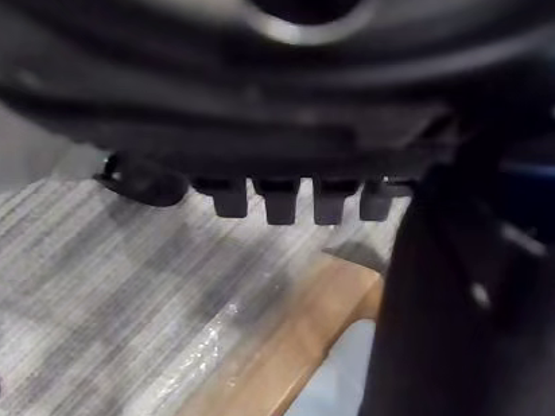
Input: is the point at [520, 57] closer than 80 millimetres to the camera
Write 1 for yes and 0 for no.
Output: 1
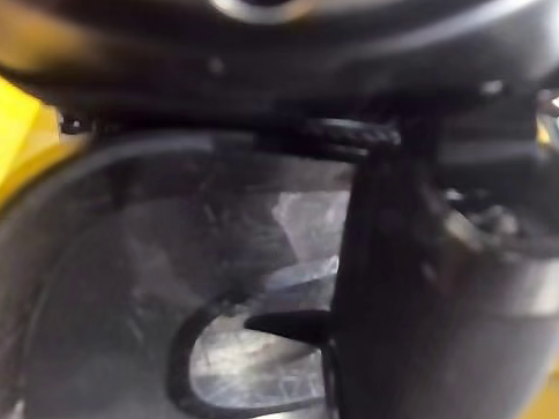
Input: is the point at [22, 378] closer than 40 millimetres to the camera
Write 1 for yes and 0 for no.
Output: 0
